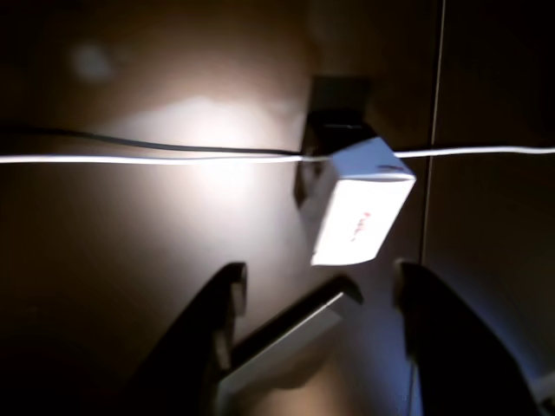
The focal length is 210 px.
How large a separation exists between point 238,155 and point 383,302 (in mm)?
212

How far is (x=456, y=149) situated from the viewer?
0.171 meters

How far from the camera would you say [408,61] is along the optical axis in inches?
5.81

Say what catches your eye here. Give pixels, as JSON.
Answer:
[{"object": "servo box", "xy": [357, 211]}]

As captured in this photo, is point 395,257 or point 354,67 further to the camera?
point 395,257

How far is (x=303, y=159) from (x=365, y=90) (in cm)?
6.4

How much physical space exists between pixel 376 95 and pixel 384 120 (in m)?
0.019

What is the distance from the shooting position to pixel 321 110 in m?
0.160

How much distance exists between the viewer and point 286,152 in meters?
0.173

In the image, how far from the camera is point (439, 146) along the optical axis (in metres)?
0.170

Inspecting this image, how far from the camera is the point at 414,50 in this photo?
0.476 feet

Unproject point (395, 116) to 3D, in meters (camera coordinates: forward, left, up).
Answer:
(0.160, -0.093, 0.069)

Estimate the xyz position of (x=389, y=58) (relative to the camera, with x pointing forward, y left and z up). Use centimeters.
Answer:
(14.7, -8.2, 10.3)

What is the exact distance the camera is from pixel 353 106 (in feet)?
0.518

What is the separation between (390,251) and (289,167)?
126mm

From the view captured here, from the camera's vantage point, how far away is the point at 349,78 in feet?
0.497
